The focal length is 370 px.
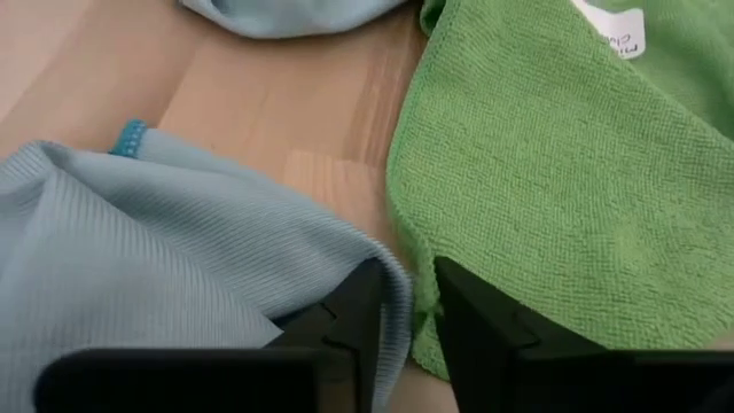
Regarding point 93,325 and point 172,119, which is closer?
point 93,325

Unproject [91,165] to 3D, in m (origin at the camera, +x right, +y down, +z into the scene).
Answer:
(-0.080, -0.012, 0.106)

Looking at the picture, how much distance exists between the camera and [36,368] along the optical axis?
81mm

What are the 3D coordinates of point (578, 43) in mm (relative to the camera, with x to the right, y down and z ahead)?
(90, -71, 158)

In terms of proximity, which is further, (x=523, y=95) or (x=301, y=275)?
(x=523, y=95)

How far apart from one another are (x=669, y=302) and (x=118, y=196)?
6.97 inches

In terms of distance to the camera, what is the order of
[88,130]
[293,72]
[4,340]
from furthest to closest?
[293,72] > [88,130] > [4,340]

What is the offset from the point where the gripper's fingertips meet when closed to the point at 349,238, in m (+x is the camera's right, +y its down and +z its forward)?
(-0.016, -0.010, 0.000)

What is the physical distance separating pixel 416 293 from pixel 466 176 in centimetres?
5.2

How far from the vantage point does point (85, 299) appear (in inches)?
3.46

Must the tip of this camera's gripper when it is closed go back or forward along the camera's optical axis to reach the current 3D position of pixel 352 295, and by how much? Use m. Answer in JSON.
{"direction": "back", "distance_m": 0.031}

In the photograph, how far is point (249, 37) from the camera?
0.159 metres

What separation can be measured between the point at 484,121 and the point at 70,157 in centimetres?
14.4

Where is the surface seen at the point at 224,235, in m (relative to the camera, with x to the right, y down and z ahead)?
(-0.042, 0.008, 0.107)

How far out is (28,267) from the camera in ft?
0.287

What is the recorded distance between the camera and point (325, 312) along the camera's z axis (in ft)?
0.230

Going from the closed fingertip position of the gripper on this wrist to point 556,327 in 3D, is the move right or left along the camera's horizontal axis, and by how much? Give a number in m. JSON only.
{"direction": "right", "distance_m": 0.022}

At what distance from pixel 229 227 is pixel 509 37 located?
5.42 inches

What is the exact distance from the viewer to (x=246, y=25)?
0.492 feet

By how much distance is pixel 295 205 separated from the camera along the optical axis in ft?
0.369

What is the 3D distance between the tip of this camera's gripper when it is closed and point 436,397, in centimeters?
4.0

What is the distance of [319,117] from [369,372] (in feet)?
0.336

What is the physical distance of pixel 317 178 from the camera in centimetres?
13.6

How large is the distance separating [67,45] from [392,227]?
5.67 inches

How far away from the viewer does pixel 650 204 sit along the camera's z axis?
142 millimetres

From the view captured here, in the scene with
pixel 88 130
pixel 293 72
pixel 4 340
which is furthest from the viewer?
pixel 293 72
